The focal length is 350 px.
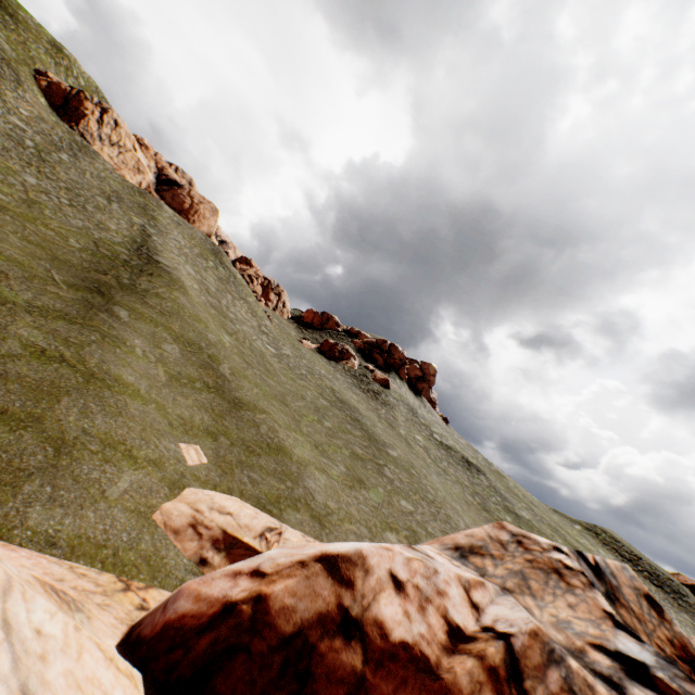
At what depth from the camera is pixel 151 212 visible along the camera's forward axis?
37781mm

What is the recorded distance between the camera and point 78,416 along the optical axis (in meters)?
9.59

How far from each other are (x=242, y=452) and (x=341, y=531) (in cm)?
518

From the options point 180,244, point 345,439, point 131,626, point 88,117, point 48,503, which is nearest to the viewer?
point 131,626

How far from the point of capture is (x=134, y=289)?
1942 cm

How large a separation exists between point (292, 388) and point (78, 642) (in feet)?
81.0

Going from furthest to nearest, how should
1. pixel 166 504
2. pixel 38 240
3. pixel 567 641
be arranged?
1. pixel 38 240
2. pixel 166 504
3. pixel 567 641

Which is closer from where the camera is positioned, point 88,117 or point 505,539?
point 505,539

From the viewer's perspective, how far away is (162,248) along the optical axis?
98.5 feet

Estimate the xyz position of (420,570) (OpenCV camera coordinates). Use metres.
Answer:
(1.32, 4.03, 6.27)

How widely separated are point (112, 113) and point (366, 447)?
177 feet

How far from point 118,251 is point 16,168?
8501 millimetres

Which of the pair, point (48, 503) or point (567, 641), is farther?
point (48, 503)

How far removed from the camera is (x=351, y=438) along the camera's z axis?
2580 centimetres

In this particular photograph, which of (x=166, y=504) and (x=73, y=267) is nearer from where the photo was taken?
(x=166, y=504)

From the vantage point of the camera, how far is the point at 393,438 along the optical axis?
33938mm

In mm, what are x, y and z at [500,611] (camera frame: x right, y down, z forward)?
(2938, 5092, 6691)

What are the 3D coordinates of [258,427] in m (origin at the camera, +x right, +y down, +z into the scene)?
(-4.34, 3.92, 17.05)

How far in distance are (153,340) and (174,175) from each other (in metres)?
46.3

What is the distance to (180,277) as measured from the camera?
24766mm

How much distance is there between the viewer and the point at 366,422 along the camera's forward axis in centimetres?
3180

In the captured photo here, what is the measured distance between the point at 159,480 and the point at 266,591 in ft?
23.0

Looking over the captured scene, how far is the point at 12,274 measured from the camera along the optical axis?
13.6m
